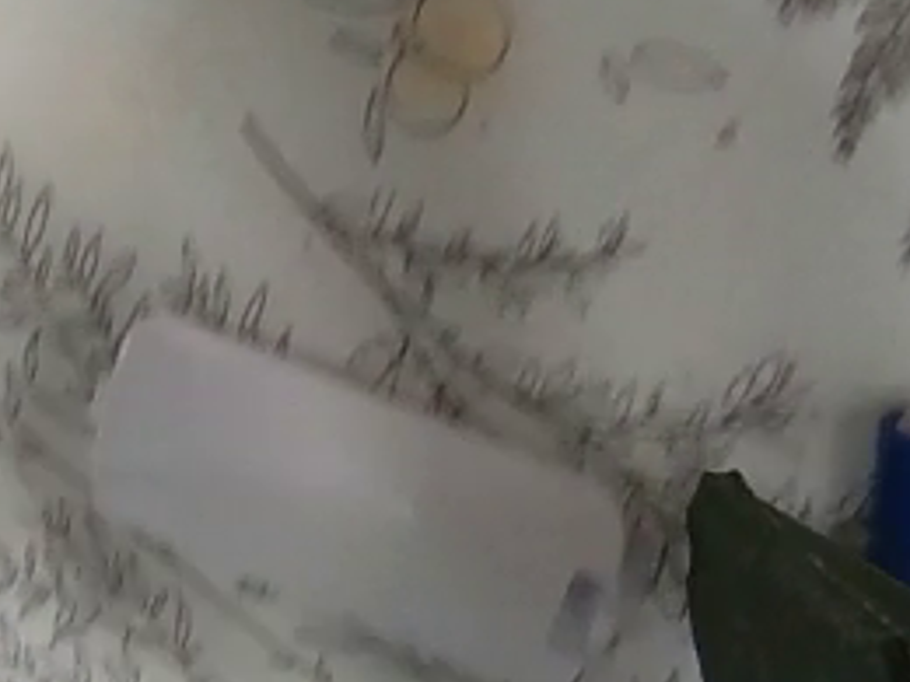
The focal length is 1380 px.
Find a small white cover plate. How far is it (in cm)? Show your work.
Location: (355, 491)
Edges: (95, 411), (633, 612)
Apparent size = sqrt((633 - 95)^2 + (612 - 411)^2) = 574 px
Actual size ≈ 6.6 cm
Depth = focal length * actual size / apparent size = 1380 * 6.6 / 574 = 15.9 cm
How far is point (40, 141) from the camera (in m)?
0.15
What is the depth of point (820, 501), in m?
0.15
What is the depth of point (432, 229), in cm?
14.7
